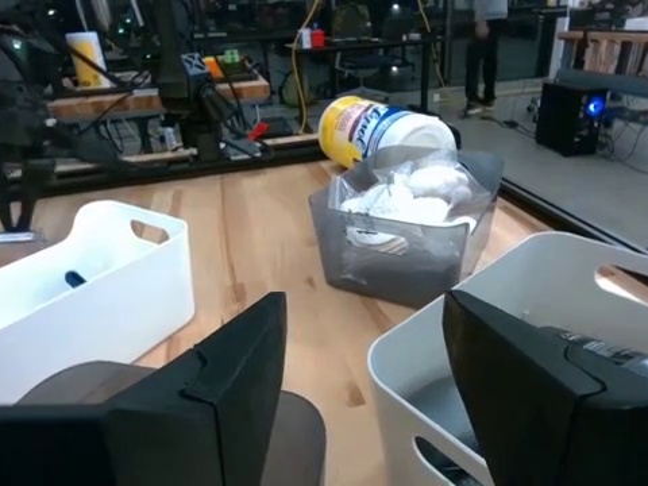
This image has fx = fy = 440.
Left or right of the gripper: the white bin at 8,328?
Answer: Left.
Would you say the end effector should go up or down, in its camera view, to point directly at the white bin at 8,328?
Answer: Down.
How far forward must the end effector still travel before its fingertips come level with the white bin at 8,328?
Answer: 4.6 inches.
